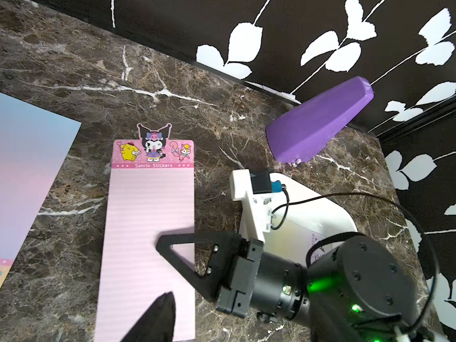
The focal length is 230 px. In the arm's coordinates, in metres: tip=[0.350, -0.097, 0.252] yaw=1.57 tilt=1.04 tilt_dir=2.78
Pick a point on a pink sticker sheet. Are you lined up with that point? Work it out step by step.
Pink sticker sheet: at (150, 224)
Where the gripper would land if lowered vertically: (142, 300)
Gap right in the image ≈ -0.005 m (as if seen from straight overhead; perspective puts the point's pixel right of the landing spot)
Gap up in the image ≈ 0.081 m
Image right, in the arm's axes = (cos(yaw), sin(yaw)) = (cos(1.57), sin(1.57)) = (0.001, 1.000)
Image up, in the arm's axes = (-sin(yaw), cos(yaw)) = (-1.000, 0.001)
Move = gap right × image right + gap up × image up = -0.005 × (0.001, 1.000) + 0.081 × (-1.000, 0.001) = (-0.081, -0.005) m
Goal = tip + move = (0.350, -0.097) + (-0.081, -0.005) = (0.269, -0.102) m
Length of the move = √((-0.081)² + (-0.005)²) = 0.081 m
Lined up (within 0.02 m)? 0.081 ≥ 0.02, so no
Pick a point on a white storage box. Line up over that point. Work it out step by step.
White storage box: at (321, 220)
Where the gripper would land if lowered vertically: (142, 300)
Gap right in the image ≈ 0.319 m
Gap up in the image ≈ 0.131 m
Image right, in the arm's axes = (cos(yaw), sin(yaw)) = (cos(1.57), sin(1.57)) = (0.001, 1.000)
Image up, in the arm's axes = (-sin(yaw), cos(yaw)) = (-1.000, 0.001)
Move = gap right × image right + gap up × image up = 0.319 × (0.001, 1.000) + 0.131 × (-1.000, 0.001) = (-0.131, 0.319) m
Goal = tip + move = (0.350, -0.097) + (-0.131, 0.319) = (0.219, 0.222) m
Length of the move = √((-0.131)² + 0.319²) = 0.345 m
Lined up to begin with (within 0.02 m)? 0.345 ≥ 0.02, so no
